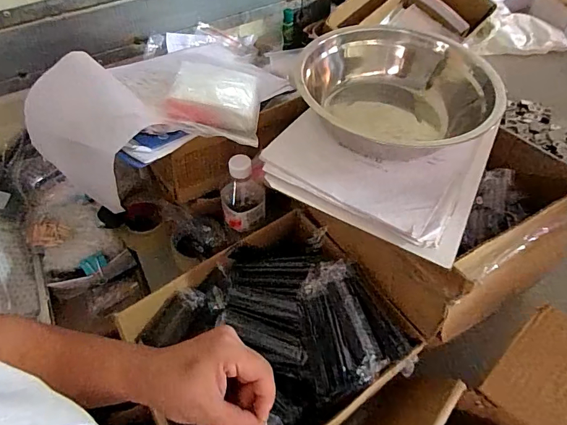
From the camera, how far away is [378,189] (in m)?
0.478

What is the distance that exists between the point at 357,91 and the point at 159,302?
1.440 feet

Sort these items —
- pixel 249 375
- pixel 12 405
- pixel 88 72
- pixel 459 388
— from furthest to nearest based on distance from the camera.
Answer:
pixel 88 72, pixel 459 388, pixel 249 375, pixel 12 405

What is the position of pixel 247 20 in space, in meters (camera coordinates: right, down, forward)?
(-0.073, -0.382, 0.748)

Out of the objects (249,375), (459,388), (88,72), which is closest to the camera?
(249,375)

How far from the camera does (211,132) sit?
0.490 metres

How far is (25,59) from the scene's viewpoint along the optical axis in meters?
0.597

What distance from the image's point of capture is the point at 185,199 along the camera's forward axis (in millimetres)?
604

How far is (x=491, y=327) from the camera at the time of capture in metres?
0.579

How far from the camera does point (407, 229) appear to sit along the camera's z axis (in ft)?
1.450

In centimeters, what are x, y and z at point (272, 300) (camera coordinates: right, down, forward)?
(-1.8, 11.8, 56.2)

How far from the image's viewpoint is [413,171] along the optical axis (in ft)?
1.652

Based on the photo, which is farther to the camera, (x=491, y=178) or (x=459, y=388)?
(x=491, y=178)

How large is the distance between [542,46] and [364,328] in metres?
0.951

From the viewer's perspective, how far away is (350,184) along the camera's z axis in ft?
1.576

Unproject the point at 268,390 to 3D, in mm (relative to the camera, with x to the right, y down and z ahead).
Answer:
(-14, 138, 331)

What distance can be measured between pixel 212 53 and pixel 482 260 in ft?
1.800

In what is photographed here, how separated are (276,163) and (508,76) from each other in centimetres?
110.2

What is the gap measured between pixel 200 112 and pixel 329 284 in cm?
28.2

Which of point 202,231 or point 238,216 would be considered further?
point 202,231

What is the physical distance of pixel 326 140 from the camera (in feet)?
1.707

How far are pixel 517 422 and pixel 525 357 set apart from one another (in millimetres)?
69

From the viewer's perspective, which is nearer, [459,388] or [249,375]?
[249,375]
